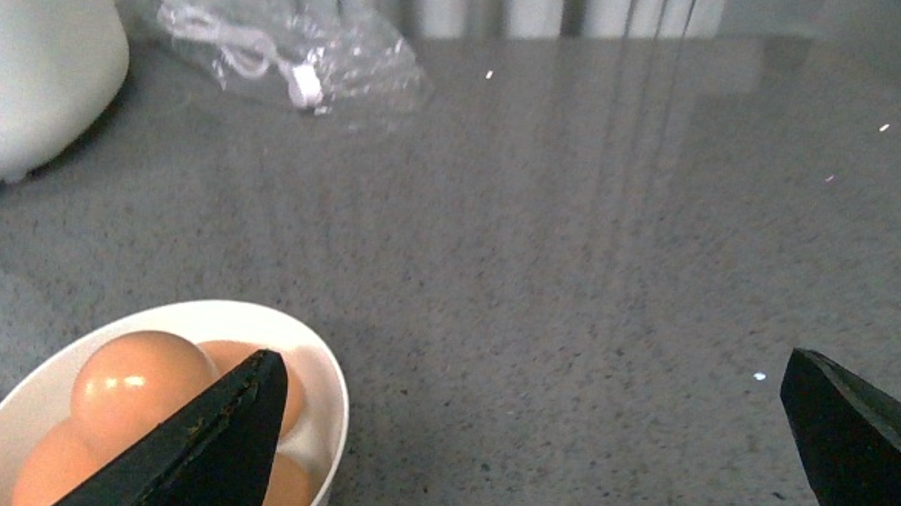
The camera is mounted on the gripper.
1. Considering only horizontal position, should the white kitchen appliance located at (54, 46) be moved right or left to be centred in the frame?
right
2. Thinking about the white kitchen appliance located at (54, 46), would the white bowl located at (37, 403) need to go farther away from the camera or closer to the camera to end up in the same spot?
farther
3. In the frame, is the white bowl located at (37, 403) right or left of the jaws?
left
